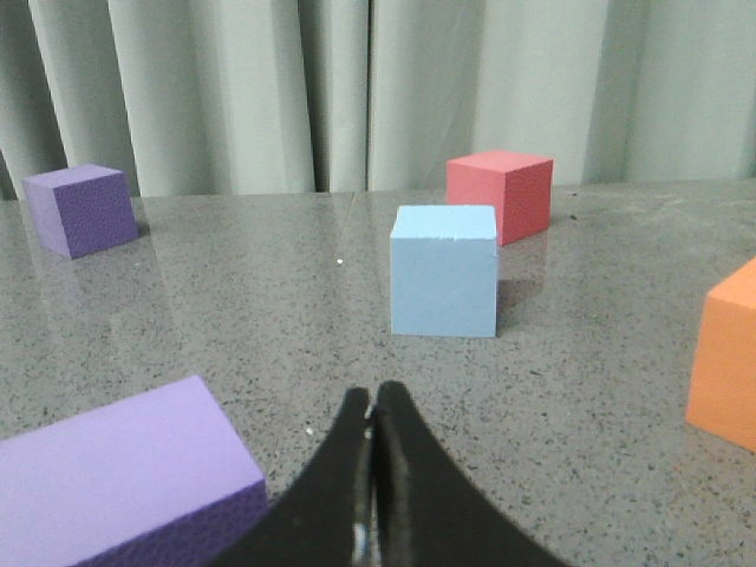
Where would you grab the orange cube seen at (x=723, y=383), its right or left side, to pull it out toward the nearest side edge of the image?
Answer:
right
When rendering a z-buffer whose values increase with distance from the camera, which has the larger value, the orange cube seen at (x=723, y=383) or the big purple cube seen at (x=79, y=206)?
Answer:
the big purple cube
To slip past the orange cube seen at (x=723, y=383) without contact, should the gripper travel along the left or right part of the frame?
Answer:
left
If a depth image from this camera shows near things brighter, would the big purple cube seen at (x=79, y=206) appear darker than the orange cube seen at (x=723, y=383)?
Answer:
yes
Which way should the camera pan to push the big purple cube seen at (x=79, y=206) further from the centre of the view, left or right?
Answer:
right
